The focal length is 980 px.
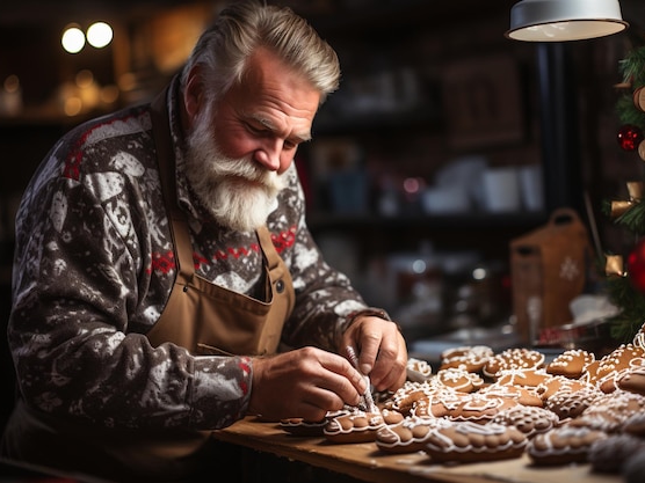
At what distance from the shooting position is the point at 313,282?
9.17ft

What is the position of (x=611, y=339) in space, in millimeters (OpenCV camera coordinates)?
(804, 274, 2745)

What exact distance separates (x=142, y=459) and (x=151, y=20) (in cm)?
529

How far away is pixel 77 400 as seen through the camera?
6.96ft

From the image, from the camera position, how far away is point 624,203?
102 inches

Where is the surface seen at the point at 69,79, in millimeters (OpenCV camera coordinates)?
(-1866, -1195, 7222)

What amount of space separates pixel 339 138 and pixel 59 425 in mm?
3994

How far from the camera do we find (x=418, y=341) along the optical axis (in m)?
3.87

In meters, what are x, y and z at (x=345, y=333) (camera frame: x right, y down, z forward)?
(0.06, 0.23, 2.51)

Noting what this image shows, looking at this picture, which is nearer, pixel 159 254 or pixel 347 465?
pixel 347 465

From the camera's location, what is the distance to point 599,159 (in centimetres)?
449

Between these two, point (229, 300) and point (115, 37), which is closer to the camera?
point (229, 300)

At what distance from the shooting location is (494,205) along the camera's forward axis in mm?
4863

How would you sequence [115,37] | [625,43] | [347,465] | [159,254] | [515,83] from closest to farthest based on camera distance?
[347,465] → [159,254] → [625,43] → [515,83] → [115,37]

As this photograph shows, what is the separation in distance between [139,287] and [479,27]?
3408mm

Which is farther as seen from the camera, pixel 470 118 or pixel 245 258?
pixel 470 118

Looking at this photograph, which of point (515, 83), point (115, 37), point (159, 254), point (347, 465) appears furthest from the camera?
point (115, 37)

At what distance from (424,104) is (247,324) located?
3.12 metres

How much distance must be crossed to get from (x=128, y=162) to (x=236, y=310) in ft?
1.49

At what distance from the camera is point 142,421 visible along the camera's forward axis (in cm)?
211

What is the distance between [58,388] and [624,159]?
9.83 feet

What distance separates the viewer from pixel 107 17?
23.2 ft

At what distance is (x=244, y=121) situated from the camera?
2.43 meters
